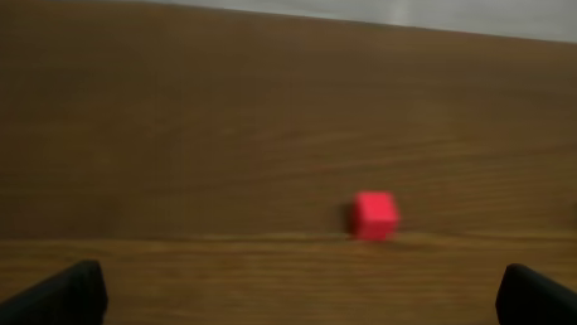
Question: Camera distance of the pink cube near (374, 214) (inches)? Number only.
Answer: 12.1

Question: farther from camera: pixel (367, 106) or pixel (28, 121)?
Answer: pixel (367, 106)

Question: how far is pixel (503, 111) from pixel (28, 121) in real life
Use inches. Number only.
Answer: 20.1

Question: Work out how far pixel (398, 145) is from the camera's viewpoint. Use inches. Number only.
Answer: 16.2

